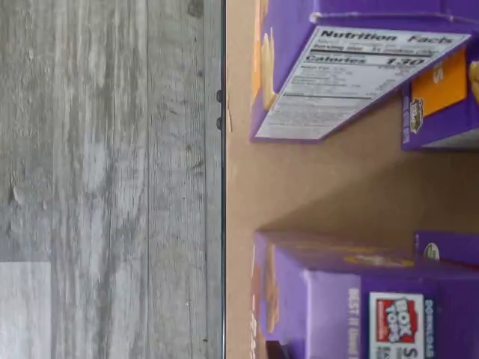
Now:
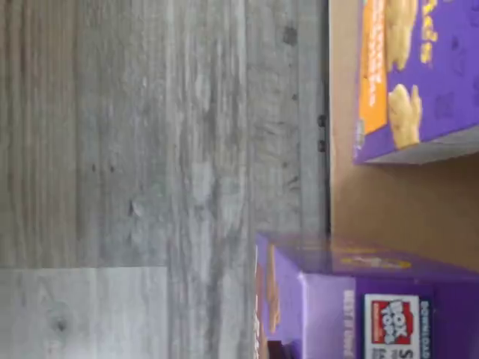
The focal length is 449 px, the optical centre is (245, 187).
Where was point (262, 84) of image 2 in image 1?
[164, 59]
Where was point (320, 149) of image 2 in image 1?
[218, 127]
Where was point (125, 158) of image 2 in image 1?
[5, 137]
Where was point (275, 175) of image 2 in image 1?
[178, 159]
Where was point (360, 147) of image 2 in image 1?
[251, 121]
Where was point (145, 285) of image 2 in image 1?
[26, 282]
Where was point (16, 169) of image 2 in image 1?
out of view
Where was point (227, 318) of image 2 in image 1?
[120, 318]
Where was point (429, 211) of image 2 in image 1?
[331, 194]
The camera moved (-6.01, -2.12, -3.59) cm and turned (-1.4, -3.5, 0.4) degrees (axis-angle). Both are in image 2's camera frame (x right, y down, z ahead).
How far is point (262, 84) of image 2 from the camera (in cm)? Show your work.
Match in image 1: (164, 59)
Lens distortion: small
Without the rotation = (164, 59) rotated by (1.4, 3.5, -0.4) degrees = (191, 49)
Shift in x = 191 - 262 = -71 px
Pixels from centre = 191 - 245 = -54 px
Depth = (focal length · move right - pixels from centre · move ahead) / shift = (449 · (-6.01) - (-54) · (-3.59)) / (-71) = (-2698.49 - 193.86) / (-71) = -2892.35 / (-71) = 40.7 cm
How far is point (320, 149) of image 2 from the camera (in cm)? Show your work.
Match in image 1: (218, 127)
Lens distortion: small
Without the rotation = (218, 127) rotated by (1.4, 3.5, -0.4) degrees = (245, 116)
Shift in x = 245 - 320 = -75 px
Pixels from centre = 245 - 245 = 0 px
Depth = (focal length · move right - pixels from centre · move ahead) / shift = (449 · (-6.01) - 0 · (-3.59)) / (-75) = (-2698.49 - 0) / (-75) = -2698.49 / (-75) = 36.0 cm
